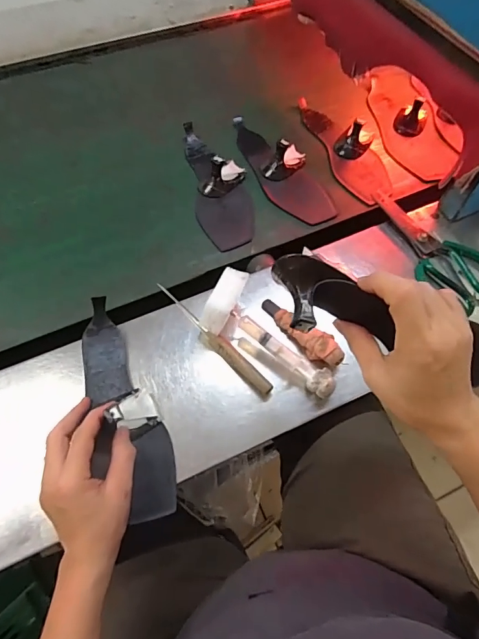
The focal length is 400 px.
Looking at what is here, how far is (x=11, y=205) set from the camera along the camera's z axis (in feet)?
1.956

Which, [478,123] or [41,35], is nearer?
[478,123]

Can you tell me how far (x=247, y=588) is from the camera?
1.232 ft

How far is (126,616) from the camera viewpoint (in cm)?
42.5

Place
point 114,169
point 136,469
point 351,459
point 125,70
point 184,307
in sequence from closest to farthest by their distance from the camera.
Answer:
point 136,469 → point 351,459 → point 184,307 → point 114,169 → point 125,70

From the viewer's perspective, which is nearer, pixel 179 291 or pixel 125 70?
pixel 179 291

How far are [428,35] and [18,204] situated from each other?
0.603 metres

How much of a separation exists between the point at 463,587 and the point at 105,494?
1.178ft

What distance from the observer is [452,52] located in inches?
18.29

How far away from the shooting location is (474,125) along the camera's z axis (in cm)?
47.3

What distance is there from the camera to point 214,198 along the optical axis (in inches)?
23.95

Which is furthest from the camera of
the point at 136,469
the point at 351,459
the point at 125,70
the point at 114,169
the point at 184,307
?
the point at 125,70

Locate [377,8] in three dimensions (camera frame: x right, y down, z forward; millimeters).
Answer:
(184, -414, 521)

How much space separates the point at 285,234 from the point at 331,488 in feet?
1.109

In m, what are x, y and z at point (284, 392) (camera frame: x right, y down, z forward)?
(0.051, 0.084, 0.463)

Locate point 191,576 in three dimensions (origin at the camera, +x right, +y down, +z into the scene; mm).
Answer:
(-53, 283, 451)

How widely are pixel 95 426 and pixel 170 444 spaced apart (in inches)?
3.41

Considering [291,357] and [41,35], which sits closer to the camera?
[291,357]

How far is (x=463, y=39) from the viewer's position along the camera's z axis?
448 millimetres

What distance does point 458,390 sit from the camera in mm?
290

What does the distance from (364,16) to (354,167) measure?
20.0 centimetres

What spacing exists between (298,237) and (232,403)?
0.263 meters

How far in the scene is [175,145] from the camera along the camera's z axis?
0.654 m
